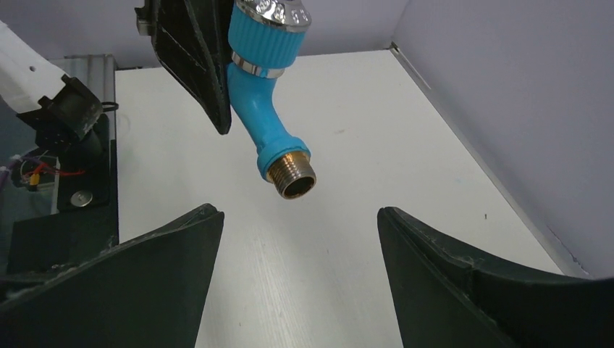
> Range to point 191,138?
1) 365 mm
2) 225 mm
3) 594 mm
3) 594 mm
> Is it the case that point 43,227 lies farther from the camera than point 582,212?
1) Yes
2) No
2) No
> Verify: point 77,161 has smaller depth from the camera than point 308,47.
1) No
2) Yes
2) Yes
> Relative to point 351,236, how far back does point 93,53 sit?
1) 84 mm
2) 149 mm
2) 149 mm
